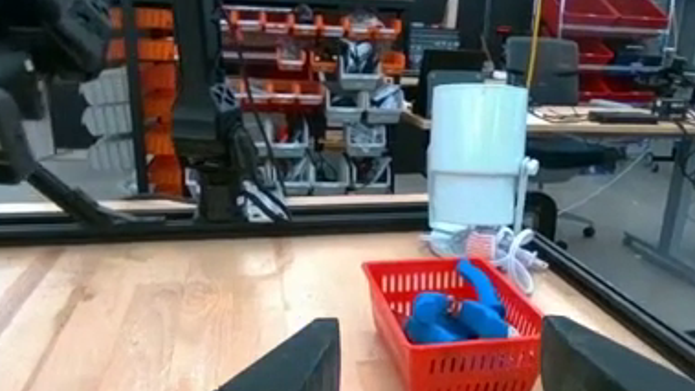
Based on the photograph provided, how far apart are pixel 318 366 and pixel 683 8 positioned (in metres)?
5.263

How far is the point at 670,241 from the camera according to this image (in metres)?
2.827

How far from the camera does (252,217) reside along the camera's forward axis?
29.85 inches

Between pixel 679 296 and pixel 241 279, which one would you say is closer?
pixel 241 279

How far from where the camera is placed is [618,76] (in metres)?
3.682

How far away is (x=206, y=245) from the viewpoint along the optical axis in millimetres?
715

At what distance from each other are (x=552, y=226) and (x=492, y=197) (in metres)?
0.227

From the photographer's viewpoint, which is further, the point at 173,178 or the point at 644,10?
the point at 644,10

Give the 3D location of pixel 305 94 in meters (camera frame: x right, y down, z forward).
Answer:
(-0.156, -0.377, 2.294)

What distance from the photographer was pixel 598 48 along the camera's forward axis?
3900 millimetres

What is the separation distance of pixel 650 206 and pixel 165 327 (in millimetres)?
3834

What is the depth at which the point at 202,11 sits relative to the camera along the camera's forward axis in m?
0.661

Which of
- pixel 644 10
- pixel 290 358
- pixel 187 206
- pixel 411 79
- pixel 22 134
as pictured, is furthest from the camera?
pixel 644 10

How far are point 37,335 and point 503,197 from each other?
0.475 m

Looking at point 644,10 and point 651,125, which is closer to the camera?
point 651,125

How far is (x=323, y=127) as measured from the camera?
2.356m

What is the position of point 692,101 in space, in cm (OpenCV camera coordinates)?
(177.6, -48.2, 297.5)

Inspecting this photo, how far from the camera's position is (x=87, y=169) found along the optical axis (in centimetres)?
306.0

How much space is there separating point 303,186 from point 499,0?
7.369 ft

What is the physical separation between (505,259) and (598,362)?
0.537m

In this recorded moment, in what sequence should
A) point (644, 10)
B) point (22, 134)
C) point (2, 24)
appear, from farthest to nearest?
1. point (644, 10)
2. point (2, 24)
3. point (22, 134)

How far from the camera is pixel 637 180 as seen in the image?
4302 mm

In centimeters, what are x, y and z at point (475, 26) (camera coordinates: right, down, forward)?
(81.9, -106.5, 380.0)
